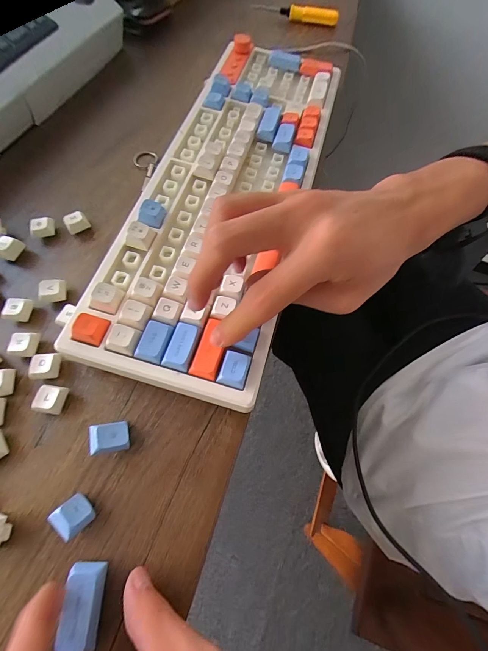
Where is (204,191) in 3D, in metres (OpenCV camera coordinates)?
(-0.036, -0.119, 0.267)

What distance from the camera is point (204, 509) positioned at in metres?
0.184

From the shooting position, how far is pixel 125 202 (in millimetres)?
286

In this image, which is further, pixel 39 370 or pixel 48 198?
pixel 48 198

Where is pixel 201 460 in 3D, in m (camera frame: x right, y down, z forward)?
(-0.028, 0.089, 0.197)

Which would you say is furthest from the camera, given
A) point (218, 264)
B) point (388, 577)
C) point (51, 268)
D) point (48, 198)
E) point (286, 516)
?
point (286, 516)

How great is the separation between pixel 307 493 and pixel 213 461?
0.781 metres

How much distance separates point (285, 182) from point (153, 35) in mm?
383

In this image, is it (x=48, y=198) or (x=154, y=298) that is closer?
(x=154, y=298)

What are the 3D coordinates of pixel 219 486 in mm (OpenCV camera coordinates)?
(-16, 102, 190)

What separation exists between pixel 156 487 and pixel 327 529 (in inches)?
25.23

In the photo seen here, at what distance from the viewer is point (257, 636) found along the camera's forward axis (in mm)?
699

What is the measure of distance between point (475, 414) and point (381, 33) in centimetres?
50.9

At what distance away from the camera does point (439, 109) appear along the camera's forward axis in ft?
1.907

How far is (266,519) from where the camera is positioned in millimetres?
825

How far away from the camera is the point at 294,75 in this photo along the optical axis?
0.346 m

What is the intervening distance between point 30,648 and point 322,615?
2.914 feet

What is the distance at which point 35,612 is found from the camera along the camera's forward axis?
136 millimetres

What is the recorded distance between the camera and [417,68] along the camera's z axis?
0.497 metres

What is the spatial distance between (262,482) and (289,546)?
0.164 m

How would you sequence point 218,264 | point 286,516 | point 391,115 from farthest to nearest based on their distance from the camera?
point 286,516 > point 391,115 > point 218,264

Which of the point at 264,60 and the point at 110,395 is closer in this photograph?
the point at 110,395

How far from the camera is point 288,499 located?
84.4 cm
